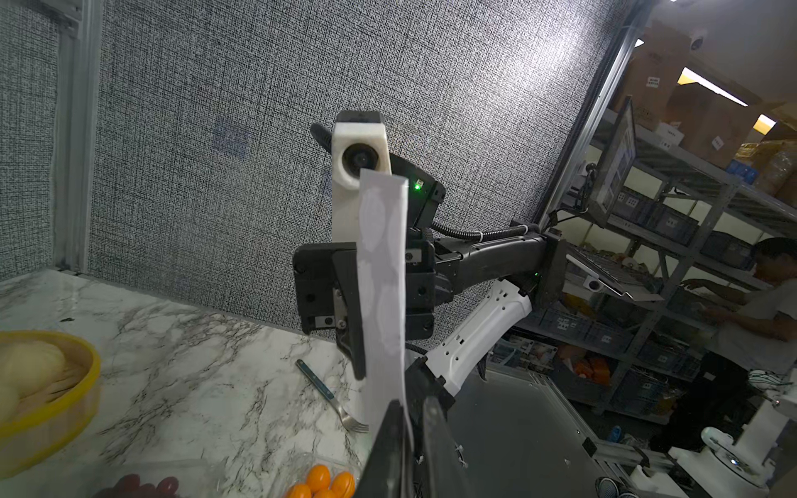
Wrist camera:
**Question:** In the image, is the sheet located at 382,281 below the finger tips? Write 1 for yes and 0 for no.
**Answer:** 0

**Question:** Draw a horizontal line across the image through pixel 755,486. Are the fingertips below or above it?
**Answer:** above

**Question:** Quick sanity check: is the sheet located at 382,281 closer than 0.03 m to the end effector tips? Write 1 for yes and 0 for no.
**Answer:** 0

